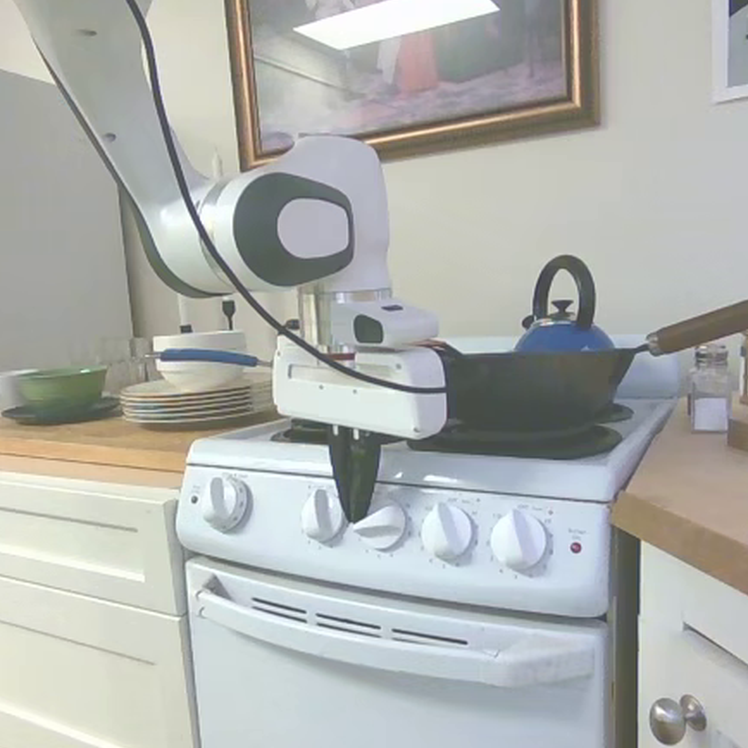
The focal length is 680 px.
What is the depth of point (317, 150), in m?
0.56
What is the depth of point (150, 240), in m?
0.58
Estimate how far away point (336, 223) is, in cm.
53.7
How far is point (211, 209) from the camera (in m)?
0.52
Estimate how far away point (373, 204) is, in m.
0.58
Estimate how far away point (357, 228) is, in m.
0.57
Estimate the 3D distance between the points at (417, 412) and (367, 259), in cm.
14.0
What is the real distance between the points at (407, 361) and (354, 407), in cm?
8.3
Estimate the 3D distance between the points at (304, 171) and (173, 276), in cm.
14.7
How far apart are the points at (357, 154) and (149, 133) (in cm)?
16.7
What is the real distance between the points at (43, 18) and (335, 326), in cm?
29.2
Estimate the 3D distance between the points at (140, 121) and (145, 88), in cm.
2.6
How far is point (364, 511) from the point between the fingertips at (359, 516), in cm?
1.2
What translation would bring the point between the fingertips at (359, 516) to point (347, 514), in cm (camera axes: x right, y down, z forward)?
-1.1, -0.3, -0.6
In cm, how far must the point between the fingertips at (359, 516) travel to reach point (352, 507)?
1.7
